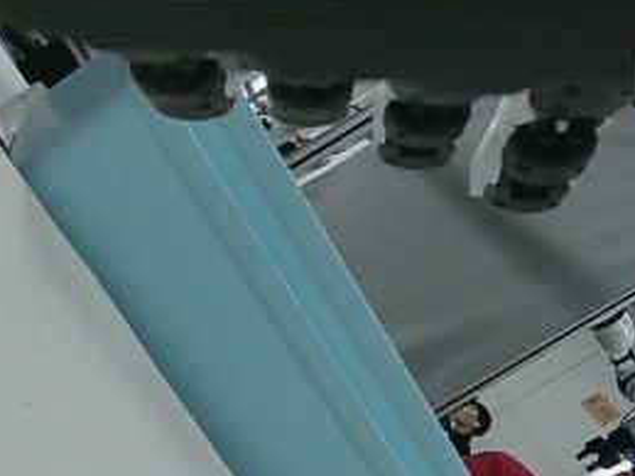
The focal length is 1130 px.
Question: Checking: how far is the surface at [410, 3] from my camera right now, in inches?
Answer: The surface at [410, 3] lies at roughly 3 inches from the camera.

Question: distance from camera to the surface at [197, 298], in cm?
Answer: Looking through the camera, the surface at [197, 298] is about 62 centimeters away.

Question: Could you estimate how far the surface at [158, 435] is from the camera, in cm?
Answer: The distance between the lens and the surface at [158, 435] is 54 centimeters.

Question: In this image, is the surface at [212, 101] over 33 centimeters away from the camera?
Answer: No

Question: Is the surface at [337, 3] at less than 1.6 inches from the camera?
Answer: No

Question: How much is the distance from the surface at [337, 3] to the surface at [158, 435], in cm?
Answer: In the real scene, the surface at [337, 3] and the surface at [158, 435] are separated by 48 centimeters, point to point.

